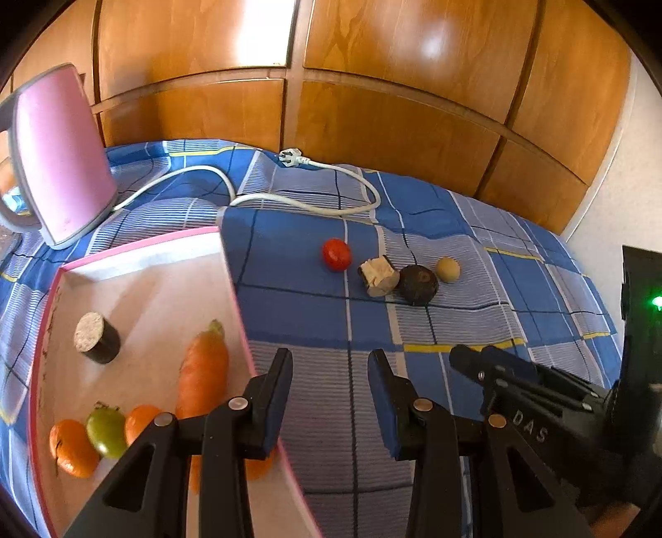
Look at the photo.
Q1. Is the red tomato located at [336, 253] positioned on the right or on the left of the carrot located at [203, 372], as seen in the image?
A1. right

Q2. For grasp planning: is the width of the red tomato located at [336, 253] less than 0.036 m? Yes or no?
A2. yes

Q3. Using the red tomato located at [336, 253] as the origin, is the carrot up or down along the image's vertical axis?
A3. down

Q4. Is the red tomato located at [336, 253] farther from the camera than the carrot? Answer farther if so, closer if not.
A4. farther

